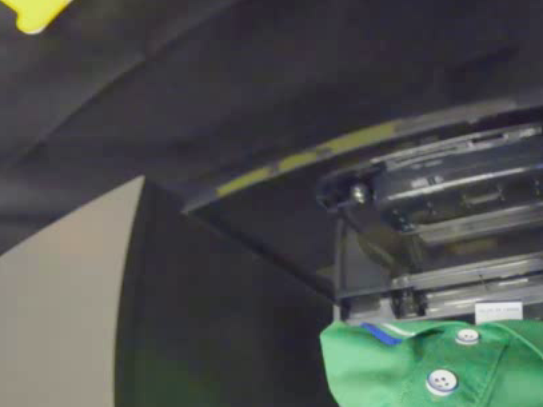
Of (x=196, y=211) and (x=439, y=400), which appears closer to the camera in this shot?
(x=439, y=400)

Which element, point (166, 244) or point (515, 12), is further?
point (515, 12)

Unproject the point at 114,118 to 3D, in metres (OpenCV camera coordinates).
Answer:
(-0.291, -0.176, 0.710)

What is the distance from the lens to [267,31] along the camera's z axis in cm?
57.4

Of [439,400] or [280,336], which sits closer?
[439,400]

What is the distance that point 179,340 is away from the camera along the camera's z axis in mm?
290

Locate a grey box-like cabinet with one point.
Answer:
[63,371]

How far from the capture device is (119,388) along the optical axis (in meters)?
0.234

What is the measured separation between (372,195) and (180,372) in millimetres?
191

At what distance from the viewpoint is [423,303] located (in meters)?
0.354

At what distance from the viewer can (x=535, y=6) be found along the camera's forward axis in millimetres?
483

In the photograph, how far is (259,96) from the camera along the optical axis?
2.321ft

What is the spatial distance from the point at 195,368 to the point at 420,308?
205mm

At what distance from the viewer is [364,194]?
0.264m

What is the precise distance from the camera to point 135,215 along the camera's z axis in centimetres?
30.0

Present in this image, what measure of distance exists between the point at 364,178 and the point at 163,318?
0.174 meters

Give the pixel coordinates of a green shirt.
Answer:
(491, 391)

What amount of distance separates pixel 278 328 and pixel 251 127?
1.634 feet

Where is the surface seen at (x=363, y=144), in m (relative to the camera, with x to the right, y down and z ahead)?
(0.048, -0.037, 0.230)
